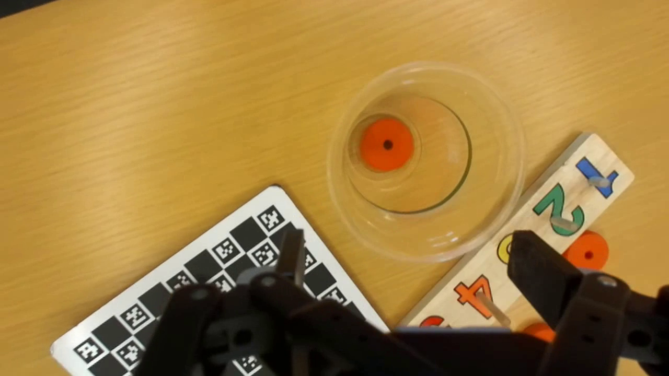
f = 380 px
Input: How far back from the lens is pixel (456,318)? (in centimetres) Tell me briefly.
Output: Looking through the camera, pixel (456,318) is about 30.1 cm away.
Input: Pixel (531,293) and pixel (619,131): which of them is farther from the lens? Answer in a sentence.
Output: When pixel (531,293) and pixel (619,131) are compared by camera distance, the farther is pixel (619,131).
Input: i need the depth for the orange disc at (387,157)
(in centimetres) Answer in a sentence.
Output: From where the picture was taken, the orange disc at (387,157) is about 28.0 cm away.
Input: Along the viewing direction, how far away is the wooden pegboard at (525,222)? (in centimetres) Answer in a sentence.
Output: The image puts the wooden pegboard at (525,222) at a depth of 29.1 cm.
